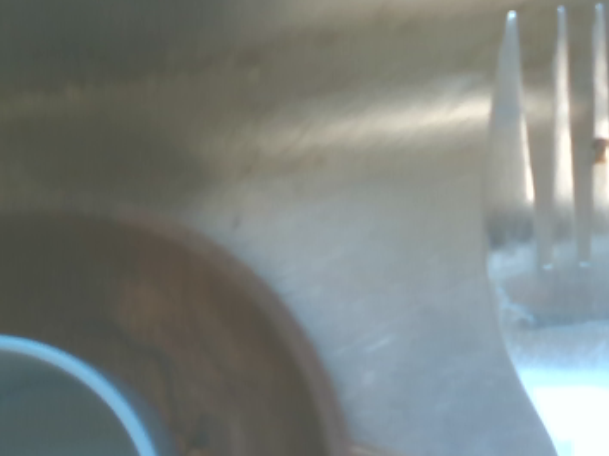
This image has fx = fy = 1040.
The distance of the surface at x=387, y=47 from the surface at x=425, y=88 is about 14 mm.
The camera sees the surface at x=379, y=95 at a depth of 263 mm.
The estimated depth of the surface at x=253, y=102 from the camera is 266 mm.
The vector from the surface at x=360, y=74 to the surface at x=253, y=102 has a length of 28 mm.
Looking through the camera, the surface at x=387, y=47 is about 257 mm away.
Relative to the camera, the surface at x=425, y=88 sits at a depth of 261 mm.
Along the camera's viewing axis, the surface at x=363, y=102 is 264 mm out.
